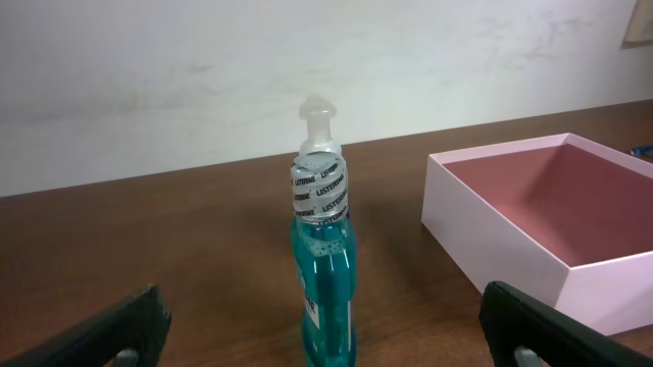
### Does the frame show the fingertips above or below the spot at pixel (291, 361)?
Above

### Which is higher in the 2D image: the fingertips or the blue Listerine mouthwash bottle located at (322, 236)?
The blue Listerine mouthwash bottle located at (322, 236)

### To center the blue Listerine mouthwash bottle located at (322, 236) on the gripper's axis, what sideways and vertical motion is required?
Left: 0.2 centimetres; down: 3.6 centimetres

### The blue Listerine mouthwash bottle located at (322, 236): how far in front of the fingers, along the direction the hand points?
8.4 centimetres

